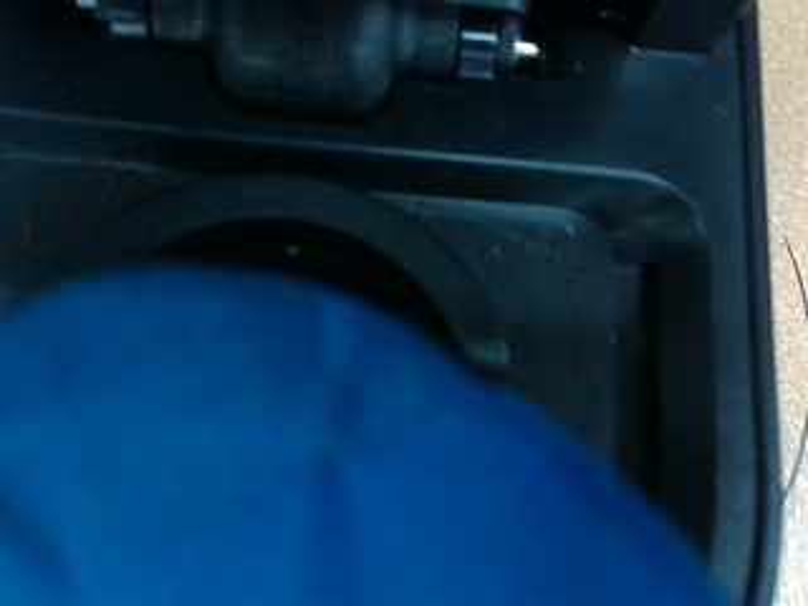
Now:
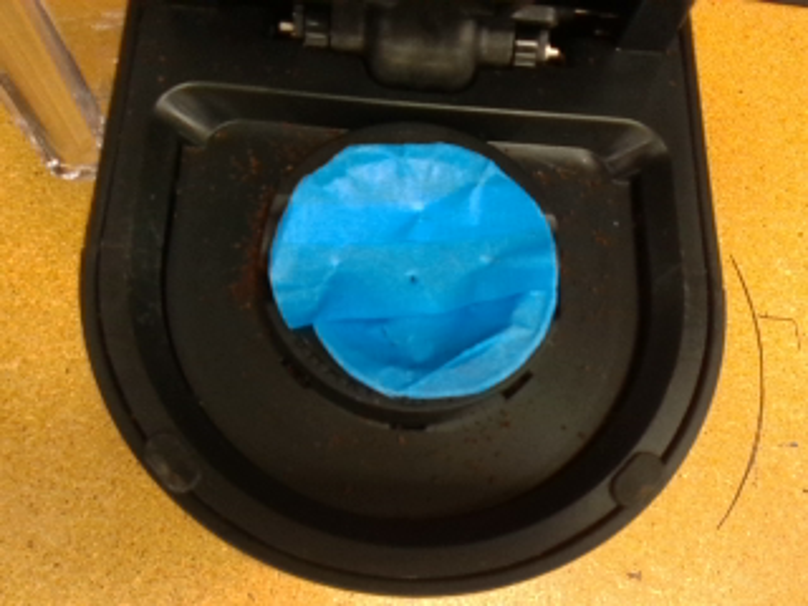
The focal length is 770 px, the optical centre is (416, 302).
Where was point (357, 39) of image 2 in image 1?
[194, 24]
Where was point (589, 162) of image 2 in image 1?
[577, 233]
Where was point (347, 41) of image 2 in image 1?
[178, 28]
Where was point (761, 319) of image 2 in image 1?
out of view
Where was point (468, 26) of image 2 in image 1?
[376, 10]
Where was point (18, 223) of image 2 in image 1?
out of view
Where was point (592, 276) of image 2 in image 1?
[567, 429]
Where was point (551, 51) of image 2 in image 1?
[524, 48]
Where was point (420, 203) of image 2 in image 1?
moved
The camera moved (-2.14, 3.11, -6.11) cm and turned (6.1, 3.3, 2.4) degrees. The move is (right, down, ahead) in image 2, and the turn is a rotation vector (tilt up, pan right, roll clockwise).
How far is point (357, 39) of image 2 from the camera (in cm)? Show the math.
In image 1: (194, 24)
Lens distortion: small
With the camera's turn undone = (194, 24) rotated by (-6.1, -3.3, -2.4) degrees = (143, 120)
Disparity in x = 143 − 357 = -214 px
Pixels from centre = 143 − 416 = -273 px
Depth = (focal length × move right − pixels from centre × move ahead) / disparity = (770 × (-2.14) − (-273) × (-6.11)) / (-214) = (-1647.8 − 1668.03) / (-214) = -3315.83 / (-214) = 15.5 cm
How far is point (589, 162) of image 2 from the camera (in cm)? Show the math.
In image 1: (577, 233)
Lens distortion: small
With the camera's turn undone = (577, 233) rotated by (-6.1, -3.3, -2.4) degrees = (529, 310)
Disparity in y = 310 − 162 = 148 px
Pixels from centre = 310 − 302 = 8 px
Depth = (focal length × move down − pixels from centre × move ahead) / disparity = (770 × 3.11 − 8 × (-6.11)) / 148 = (2394.7 − (-48.88)) / 148 = 2443.58 / 148 = 16.5 cm
